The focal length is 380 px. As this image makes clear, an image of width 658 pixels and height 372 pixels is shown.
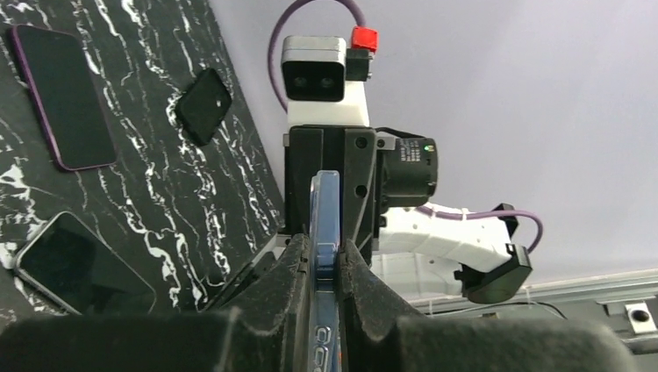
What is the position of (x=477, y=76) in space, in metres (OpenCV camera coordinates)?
(0.272, -0.199, 0.694)

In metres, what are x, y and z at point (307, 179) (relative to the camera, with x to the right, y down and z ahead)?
(-0.014, -0.004, 0.251)

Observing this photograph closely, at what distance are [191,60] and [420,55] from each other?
40.6 cm

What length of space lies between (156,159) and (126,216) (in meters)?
0.097

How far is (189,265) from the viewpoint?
1.684 feet

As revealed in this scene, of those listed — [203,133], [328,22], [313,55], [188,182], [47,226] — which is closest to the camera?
[313,55]

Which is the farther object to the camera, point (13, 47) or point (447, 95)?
point (447, 95)

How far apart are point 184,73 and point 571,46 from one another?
2.123ft

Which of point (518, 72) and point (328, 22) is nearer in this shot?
point (518, 72)

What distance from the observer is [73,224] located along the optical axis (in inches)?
14.54

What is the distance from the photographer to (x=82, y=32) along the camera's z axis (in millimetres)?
442

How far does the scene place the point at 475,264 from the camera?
464mm

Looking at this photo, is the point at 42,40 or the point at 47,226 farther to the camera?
the point at 42,40

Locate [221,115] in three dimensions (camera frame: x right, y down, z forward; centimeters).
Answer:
(-18.7, -12.3, 66.5)

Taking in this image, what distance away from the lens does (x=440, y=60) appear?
70.0 centimetres

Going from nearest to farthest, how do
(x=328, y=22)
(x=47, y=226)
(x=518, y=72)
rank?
1. (x=47, y=226)
2. (x=518, y=72)
3. (x=328, y=22)

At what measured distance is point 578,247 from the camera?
2.487 ft

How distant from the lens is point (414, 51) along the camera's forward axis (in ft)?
2.318

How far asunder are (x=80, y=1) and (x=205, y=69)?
0.726 feet

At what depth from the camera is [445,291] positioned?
524 millimetres

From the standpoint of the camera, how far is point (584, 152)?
0.695m

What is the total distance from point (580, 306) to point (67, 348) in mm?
948

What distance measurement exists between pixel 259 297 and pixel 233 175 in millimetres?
606
